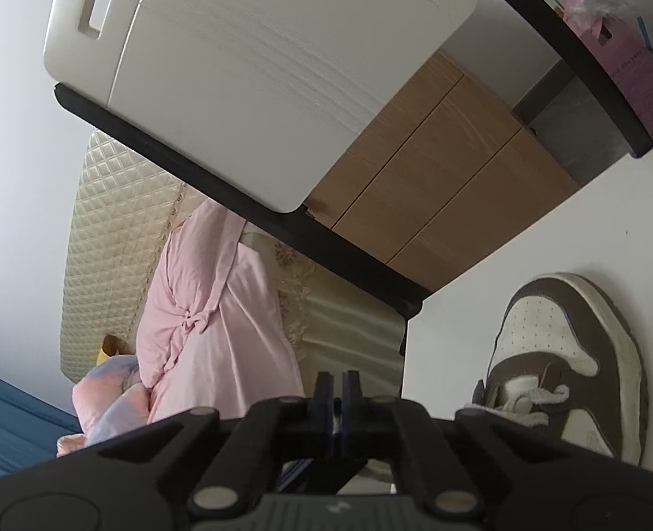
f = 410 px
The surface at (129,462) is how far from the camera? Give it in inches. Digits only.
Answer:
2.5
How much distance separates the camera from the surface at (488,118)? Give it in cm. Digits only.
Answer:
61.6
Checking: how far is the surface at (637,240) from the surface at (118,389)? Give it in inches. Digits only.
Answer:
54.5
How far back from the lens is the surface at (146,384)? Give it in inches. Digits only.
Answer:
44.4
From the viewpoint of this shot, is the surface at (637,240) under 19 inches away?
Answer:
Yes
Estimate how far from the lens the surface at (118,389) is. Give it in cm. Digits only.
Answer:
117.9
